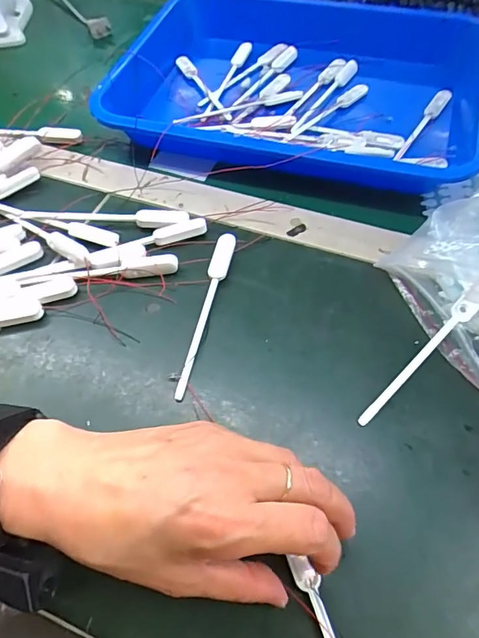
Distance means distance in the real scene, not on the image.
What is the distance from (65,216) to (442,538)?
0.363 m

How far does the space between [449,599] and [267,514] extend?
128 millimetres

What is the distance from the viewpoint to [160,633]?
23.7 centimetres

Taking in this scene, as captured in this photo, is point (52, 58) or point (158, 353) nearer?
point (158, 353)

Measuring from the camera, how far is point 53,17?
2.071 feet

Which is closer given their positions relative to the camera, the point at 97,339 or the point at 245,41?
the point at 97,339

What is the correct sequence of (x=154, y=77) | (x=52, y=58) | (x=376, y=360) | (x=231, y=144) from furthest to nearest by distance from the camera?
1. (x=52, y=58)
2. (x=154, y=77)
3. (x=231, y=144)
4. (x=376, y=360)

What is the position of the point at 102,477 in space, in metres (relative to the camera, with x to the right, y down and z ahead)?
(-0.063, 0.073, 0.207)

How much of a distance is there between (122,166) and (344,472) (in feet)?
1.141

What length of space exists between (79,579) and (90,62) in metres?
0.583

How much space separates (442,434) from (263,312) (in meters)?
0.147

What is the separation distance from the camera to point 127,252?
371 millimetres

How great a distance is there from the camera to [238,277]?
0.361 meters

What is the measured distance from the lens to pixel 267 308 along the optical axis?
343 mm

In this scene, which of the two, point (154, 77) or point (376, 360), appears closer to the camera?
point (376, 360)

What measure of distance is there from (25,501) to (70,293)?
186mm

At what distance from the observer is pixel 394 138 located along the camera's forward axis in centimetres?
44.0

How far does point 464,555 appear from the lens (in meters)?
0.250

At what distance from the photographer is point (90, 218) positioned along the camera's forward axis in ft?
1.276

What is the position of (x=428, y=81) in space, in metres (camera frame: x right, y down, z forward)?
(0.208, -0.261, 0.495)

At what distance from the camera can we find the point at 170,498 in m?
0.194

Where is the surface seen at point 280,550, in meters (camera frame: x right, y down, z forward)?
(0.017, 0.099, 0.192)

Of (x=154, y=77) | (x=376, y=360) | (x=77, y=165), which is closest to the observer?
(x=376, y=360)
